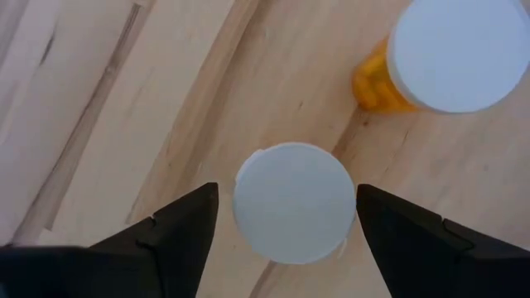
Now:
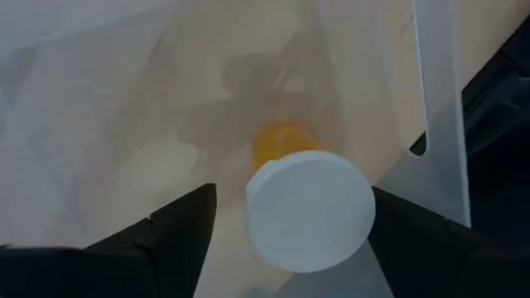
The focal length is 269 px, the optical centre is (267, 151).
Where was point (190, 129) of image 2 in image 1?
out of view
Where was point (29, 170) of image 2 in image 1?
out of view
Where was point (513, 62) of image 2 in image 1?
out of view
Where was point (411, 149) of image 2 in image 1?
out of view
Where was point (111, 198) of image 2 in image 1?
out of view
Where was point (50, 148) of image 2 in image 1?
out of view
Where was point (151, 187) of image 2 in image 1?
out of view
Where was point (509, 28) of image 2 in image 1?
out of view
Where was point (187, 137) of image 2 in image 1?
out of view
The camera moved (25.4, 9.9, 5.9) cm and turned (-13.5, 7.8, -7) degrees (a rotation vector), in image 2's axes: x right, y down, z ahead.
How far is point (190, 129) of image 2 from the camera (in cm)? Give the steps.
In image 1: out of view, so can't triangulate
Estimated depth ≈ 15.8 cm
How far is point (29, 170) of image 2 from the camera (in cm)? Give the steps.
In image 1: out of view, so can't triangulate
Estimated depth ≈ 15.7 cm
